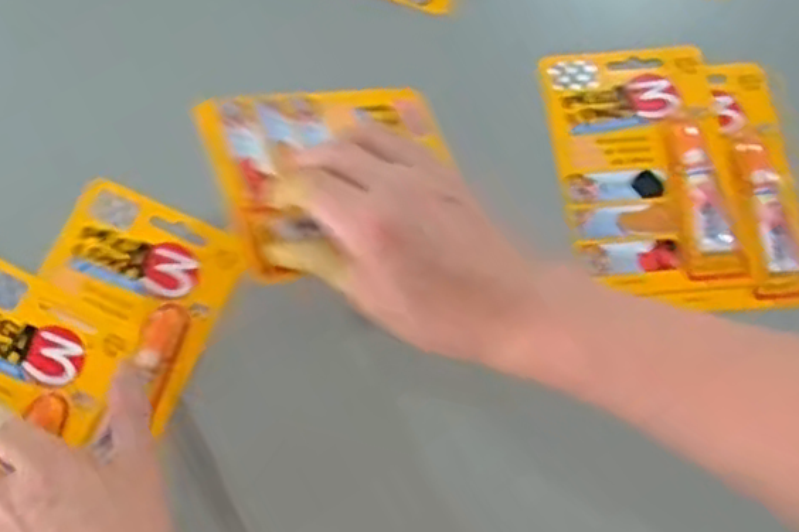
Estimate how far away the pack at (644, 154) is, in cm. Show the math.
Edge pixels: (618, 51), (667, 289)
Real size ~ 15.7 cm
Apparent size = sqrt((667 - 618)**2 + (289 - 51)**2) = 243 px
Focal length ~ 900 px
Distance = focal length * real size / apparent size = 900 * 15.7 / 243 = 58.1 cm
